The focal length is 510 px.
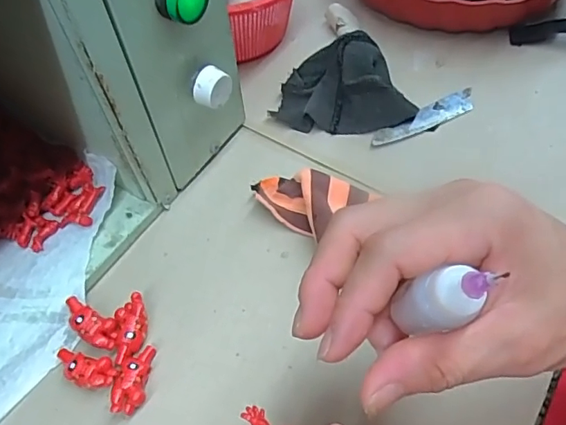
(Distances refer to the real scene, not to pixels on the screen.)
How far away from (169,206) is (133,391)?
0.14m

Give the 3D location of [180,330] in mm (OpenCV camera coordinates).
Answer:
(-64, 74, 320)

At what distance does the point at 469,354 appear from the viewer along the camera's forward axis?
0.17m

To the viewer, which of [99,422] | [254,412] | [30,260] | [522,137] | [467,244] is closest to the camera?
[467,244]

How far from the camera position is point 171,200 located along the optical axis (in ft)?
1.22

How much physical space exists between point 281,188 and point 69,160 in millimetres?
152

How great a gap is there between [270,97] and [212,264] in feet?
0.53

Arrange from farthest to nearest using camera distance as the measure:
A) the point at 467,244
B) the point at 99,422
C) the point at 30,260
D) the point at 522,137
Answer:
the point at 522,137, the point at 30,260, the point at 99,422, the point at 467,244

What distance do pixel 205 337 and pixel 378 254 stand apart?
0.18 meters

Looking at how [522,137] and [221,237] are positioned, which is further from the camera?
[522,137]

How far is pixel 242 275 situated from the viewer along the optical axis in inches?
13.47

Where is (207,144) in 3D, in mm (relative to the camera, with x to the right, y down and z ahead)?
(-57, -51, 383)

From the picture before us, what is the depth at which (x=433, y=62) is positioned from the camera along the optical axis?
45.2 centimetres

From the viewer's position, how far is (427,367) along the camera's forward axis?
171 mm

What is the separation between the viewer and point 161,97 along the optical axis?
1.036 feet

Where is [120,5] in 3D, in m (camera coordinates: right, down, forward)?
(-0.081, -0.103, 0.255)

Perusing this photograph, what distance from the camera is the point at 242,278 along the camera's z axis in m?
0.34

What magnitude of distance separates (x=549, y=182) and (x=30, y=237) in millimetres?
368

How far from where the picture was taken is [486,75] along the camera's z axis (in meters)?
0.43

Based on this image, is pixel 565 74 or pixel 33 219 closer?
pixel 33 219

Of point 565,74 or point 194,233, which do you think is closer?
point 194,233

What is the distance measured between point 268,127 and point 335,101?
0.191ft

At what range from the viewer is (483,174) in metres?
0.39
